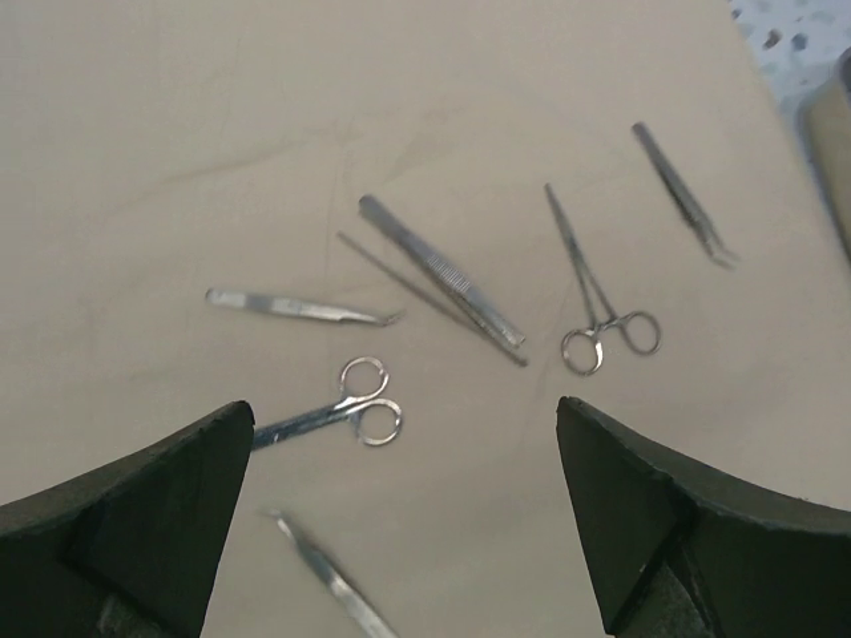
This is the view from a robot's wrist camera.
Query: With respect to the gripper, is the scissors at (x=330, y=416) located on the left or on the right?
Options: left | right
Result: left
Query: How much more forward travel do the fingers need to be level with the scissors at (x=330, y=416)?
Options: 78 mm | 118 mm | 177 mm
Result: 78 mm
